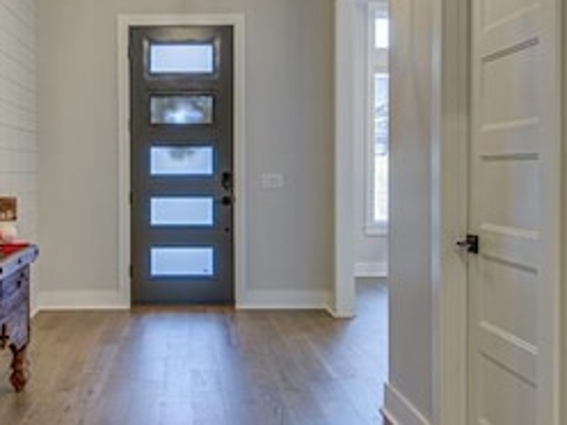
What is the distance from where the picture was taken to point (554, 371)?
1769mm

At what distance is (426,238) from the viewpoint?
268cm

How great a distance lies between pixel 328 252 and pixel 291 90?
1.33m

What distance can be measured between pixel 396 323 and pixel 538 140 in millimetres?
1358

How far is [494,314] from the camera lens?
2.35 m

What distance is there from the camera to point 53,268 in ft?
16.8

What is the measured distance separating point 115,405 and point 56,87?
293 centimetres

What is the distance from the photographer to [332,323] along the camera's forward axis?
4964mm

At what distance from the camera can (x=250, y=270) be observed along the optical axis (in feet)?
17.6

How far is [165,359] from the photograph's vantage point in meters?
3.86

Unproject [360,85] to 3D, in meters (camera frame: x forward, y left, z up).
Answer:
(7.43, -0.79, 1.40)

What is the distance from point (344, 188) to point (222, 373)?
6.47ft

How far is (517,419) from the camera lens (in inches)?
87.0

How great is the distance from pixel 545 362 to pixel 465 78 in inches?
43.5

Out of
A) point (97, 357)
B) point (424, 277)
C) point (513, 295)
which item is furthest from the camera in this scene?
point (97, 357)

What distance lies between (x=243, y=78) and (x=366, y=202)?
285 centimetres

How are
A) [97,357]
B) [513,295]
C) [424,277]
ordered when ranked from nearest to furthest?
[513,295] → [424,277] → [97,357]

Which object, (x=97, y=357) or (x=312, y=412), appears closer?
(x=312, y=412)

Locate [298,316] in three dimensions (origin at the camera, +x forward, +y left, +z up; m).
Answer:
(5.13, -0.08, -0.78)

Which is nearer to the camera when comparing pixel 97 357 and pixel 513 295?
pixel 513 295

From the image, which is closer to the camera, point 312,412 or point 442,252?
point 442,252

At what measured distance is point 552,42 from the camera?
5.71ft

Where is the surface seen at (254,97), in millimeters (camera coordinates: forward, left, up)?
(5292, 256, 930)
